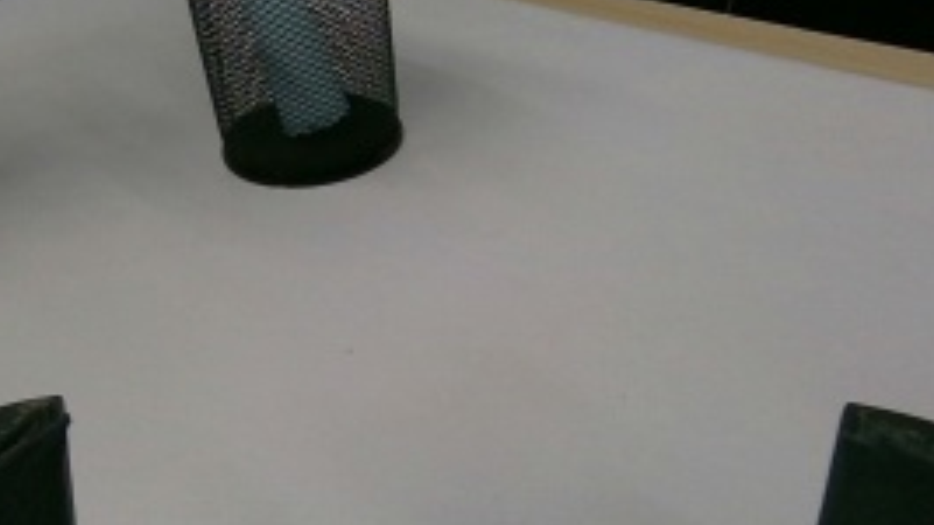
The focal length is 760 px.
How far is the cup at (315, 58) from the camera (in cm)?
30.7
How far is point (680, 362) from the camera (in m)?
0.227
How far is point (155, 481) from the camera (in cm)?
21.4
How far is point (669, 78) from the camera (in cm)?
36.4
